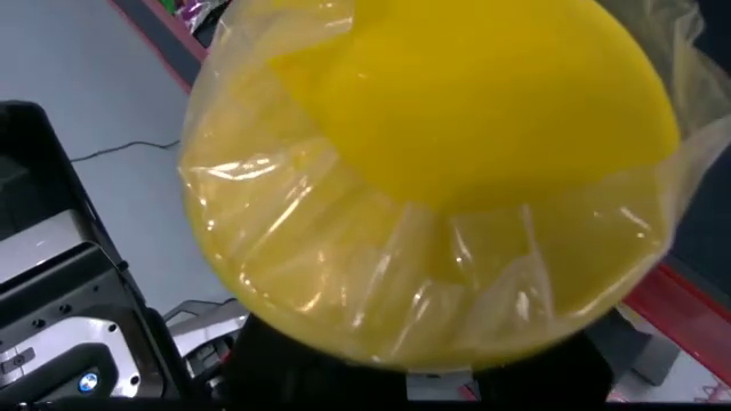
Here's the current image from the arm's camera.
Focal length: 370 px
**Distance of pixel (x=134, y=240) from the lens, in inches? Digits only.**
50.6

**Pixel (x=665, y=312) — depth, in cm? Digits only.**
23.2

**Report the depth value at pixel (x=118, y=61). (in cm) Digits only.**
159.2

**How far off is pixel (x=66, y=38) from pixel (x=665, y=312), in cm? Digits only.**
217.9

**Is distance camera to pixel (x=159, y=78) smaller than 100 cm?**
Nope

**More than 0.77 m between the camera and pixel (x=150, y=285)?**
Yep

